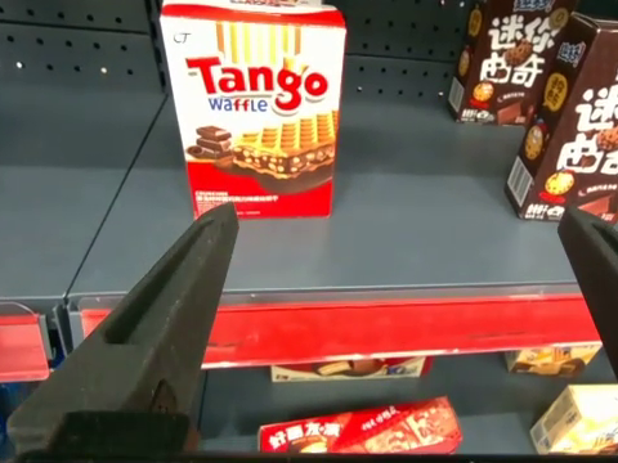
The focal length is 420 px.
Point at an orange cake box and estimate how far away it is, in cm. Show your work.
Pixel: (254, 52)
Edge pixels: (175, 108), (339, 108)
Apparent span = 339 - 175 = 164 px
Real span ≈ 9.6 cm
Depth = focal length × real span / apparent span = 420 × 9.6 / 164 = 24.6 cm
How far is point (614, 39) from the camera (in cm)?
25.9
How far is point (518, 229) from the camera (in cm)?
34.1
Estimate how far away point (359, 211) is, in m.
0.34
